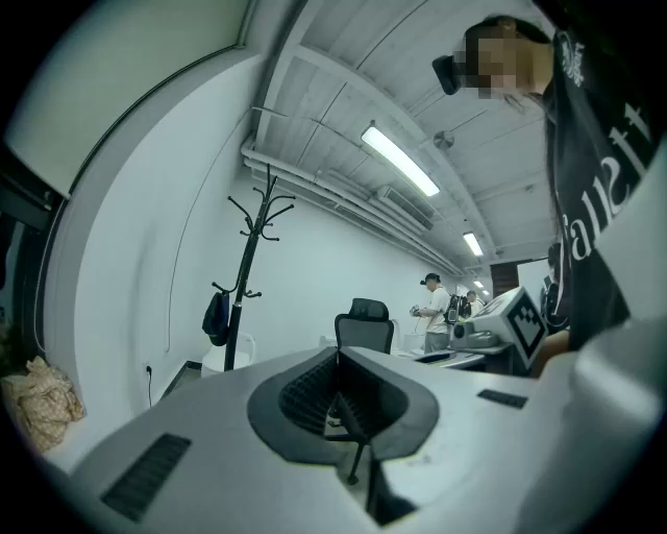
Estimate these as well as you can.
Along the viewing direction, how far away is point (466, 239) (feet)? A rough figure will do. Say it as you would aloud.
Eight feet
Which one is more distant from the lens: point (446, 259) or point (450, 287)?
Point (450, 287)
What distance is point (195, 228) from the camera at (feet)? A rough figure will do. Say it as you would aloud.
Four feet
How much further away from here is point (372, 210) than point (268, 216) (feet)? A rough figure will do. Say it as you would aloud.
One foot
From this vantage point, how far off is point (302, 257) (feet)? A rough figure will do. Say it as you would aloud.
Seven feet
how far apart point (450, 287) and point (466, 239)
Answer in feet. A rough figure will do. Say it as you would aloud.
Nine feet
